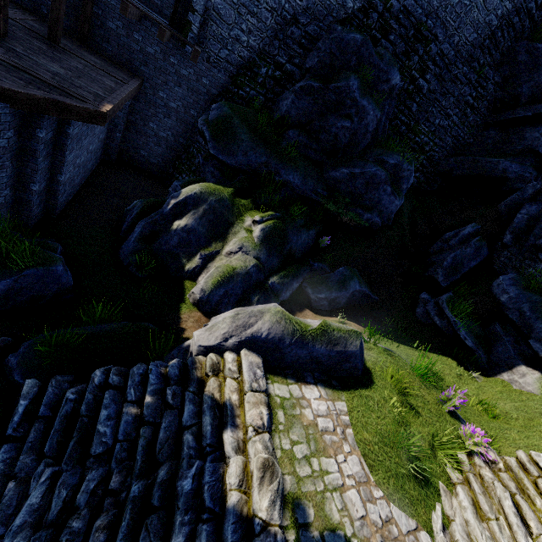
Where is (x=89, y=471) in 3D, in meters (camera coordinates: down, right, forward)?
(2.83, -2.57, 3.84)

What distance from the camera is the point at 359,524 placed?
158 inches

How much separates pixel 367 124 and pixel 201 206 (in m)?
8.23

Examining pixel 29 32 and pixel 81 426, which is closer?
pixel 81 426

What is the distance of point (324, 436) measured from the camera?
16.1 ft

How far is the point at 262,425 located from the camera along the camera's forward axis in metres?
4.38

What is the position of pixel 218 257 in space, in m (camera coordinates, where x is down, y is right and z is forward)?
(-0.49, -1.81, 9.42)

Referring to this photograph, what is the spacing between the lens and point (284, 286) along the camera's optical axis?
10164mm

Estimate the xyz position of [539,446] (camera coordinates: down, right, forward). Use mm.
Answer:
(4063, 6197, 6266)

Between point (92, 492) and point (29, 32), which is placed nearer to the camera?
point (92, 492)

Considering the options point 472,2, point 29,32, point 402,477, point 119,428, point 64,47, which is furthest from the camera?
point 472,2

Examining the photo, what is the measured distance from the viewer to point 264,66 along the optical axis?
1263cm

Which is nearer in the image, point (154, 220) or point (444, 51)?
point (154, 220)

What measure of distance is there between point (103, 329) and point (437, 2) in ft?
63.2

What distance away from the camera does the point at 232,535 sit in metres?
3.28

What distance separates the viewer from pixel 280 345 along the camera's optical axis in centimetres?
534

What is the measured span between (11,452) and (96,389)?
1.27 metres

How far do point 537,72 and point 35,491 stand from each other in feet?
81.2

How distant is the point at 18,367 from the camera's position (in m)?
4.80

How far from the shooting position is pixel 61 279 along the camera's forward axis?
6.46 metres

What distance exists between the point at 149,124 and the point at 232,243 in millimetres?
8867

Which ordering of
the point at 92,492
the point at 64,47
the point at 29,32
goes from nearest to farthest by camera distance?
the point at 92,492 < the point at 29,32 < the point at 64,47

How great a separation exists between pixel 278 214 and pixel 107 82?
23.6ft
